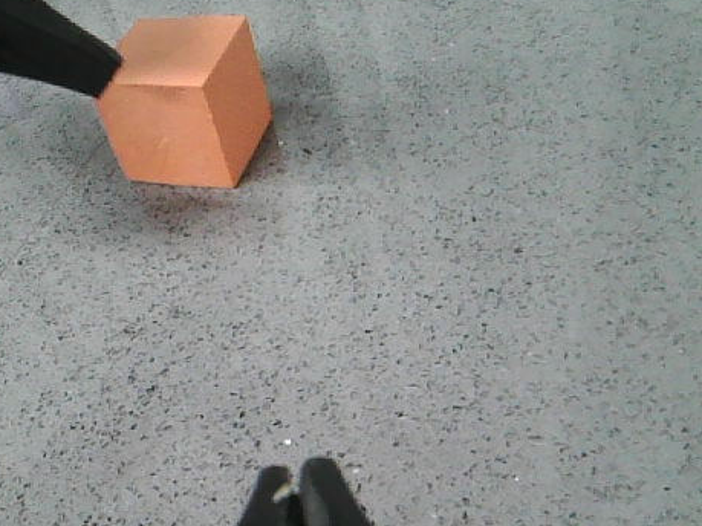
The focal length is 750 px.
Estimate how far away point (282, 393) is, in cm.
29.0
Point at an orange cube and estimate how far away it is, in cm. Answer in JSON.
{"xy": [185, 110], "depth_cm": 34.8}
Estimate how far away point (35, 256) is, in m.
0.37
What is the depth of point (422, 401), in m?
0.28
